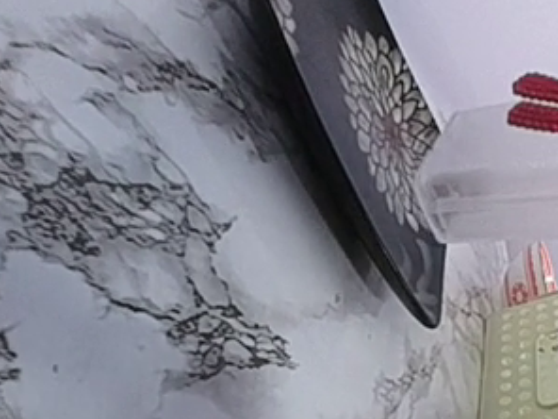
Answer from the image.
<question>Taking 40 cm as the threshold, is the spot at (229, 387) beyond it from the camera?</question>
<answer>No.</answer>
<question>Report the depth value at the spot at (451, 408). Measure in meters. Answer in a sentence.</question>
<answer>Seen from the camera, the spot at (451, 408) lies at a depth of 0.382 m.</answer>
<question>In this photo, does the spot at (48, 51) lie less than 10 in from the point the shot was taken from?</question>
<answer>Yes.</answer>
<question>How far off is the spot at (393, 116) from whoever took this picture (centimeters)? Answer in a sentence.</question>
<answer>The z-distance from the camera to the spot at (393, 116) is 40.7 cm.</answer>
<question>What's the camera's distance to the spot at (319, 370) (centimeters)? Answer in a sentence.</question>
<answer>Measured from the camera, the spot at (319, 370) is 24.4 cm away.</answer>
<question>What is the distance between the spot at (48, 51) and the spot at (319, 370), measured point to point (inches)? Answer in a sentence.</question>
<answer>The straight-line distance between the spot at (48, 51) and the spot at (319, 370) is 6.1 in.</answer>
